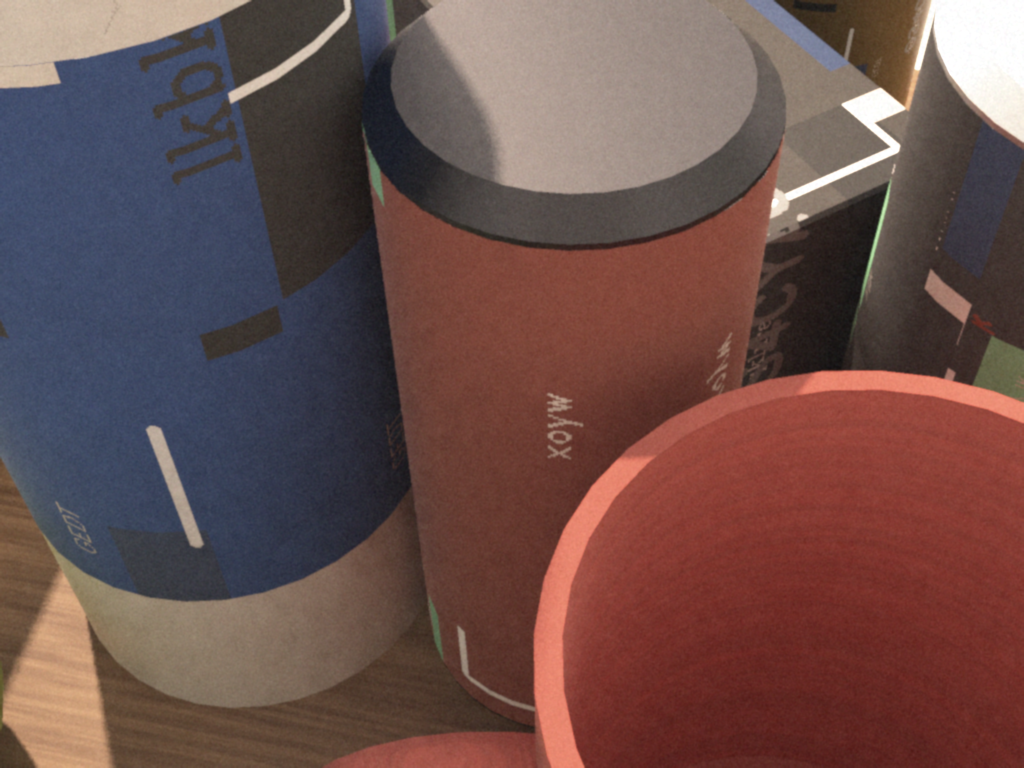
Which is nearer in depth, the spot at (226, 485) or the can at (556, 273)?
the can at (556, 273)

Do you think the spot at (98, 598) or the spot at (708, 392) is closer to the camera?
the spot at (708, 392)

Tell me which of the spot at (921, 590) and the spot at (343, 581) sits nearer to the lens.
the spot at (921, 590)

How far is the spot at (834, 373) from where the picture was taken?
6.4 in

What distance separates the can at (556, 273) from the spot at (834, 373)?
1.5 in

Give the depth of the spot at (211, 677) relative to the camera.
9.7 in

